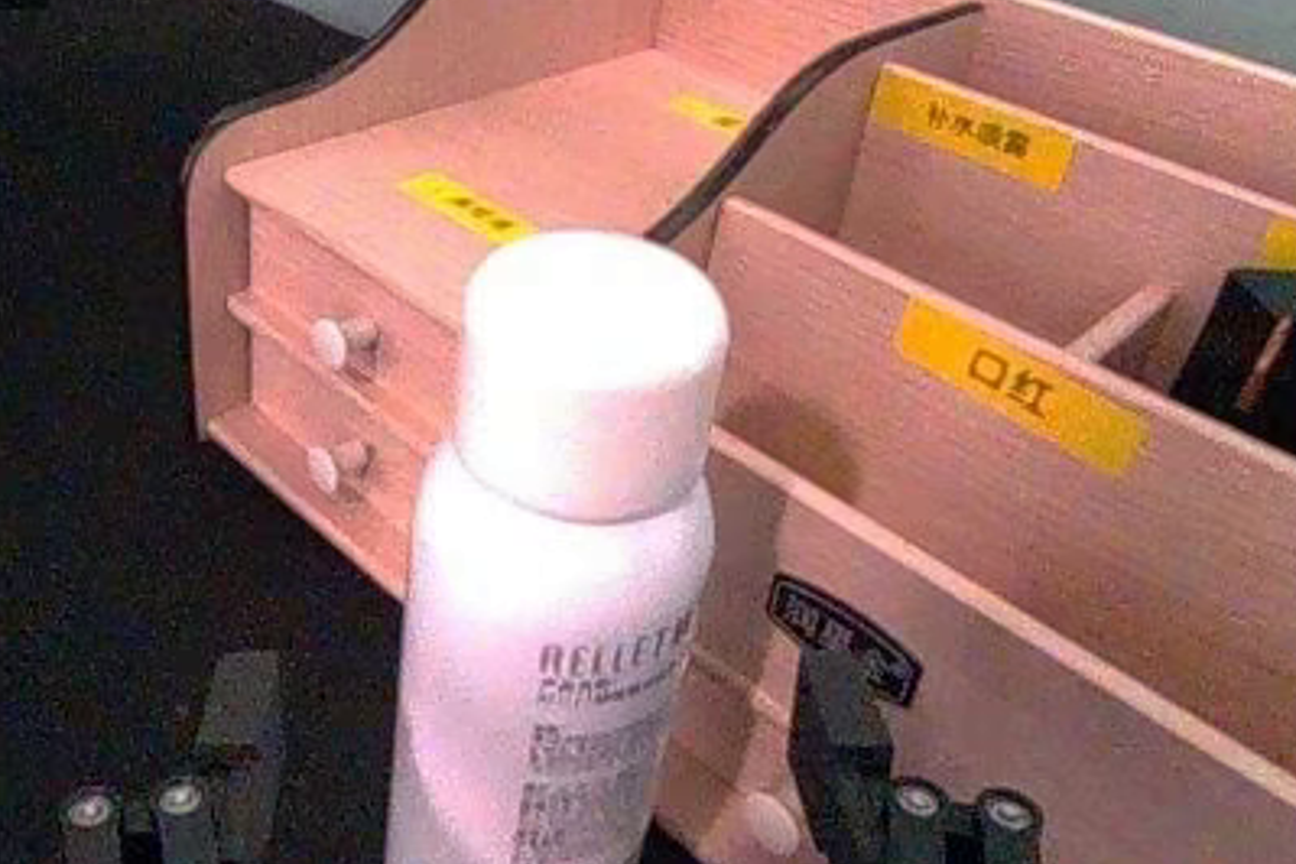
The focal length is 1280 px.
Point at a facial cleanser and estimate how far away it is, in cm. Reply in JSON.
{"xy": [547, 628], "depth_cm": 16.8}
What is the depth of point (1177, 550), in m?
0.233
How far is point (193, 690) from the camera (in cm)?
28.6
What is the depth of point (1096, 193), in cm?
28.4
